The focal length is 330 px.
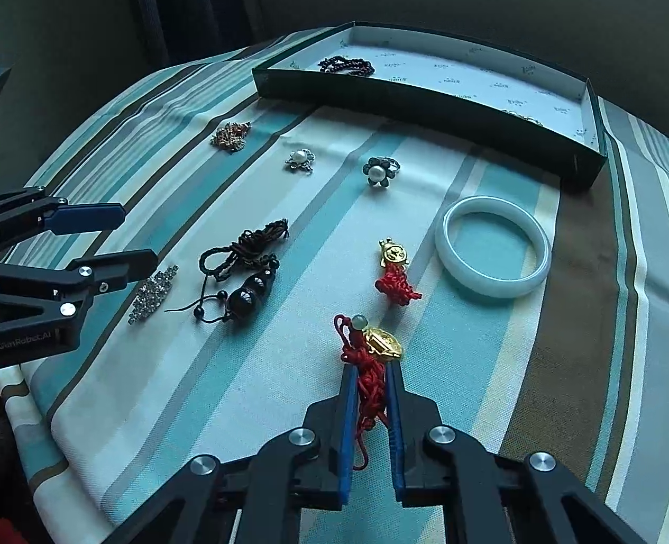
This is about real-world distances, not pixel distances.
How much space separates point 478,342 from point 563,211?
12.4cm

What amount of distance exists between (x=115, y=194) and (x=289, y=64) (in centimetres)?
23.9

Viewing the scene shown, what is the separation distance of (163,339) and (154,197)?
137 millimetres

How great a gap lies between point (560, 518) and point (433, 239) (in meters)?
0.158

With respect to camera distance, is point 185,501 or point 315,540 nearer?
point 185,501

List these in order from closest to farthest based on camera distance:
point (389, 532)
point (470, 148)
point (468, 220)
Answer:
1. point (389, 532)
2. point (468, 220)
3. point (470, 148)

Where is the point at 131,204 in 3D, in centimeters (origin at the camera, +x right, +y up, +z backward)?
(-18.1, 6.2, -24.2)

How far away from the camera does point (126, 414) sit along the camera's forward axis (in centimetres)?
14.1

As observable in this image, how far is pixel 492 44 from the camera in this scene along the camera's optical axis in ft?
0.995

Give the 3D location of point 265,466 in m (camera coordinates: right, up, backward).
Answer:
(-0.018, -0.045, -0.065)

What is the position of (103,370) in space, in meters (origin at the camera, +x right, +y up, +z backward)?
(-0.146, -0.057, -0.157)

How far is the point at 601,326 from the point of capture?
134 millimetres

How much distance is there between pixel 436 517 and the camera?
101 mm

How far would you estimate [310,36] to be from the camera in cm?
50.3

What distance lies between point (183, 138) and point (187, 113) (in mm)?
54

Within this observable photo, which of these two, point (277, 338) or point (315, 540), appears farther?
point (277, 338)

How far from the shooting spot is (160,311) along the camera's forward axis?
0.176m

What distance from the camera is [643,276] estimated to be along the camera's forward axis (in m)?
0.144

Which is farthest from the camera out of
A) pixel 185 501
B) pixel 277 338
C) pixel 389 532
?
pixel 277 338

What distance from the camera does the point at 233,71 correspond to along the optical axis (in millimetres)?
385

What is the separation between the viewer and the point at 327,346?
0.152 meters

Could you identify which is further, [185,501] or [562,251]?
[562,251]

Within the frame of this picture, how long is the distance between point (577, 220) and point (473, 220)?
82 millimetres
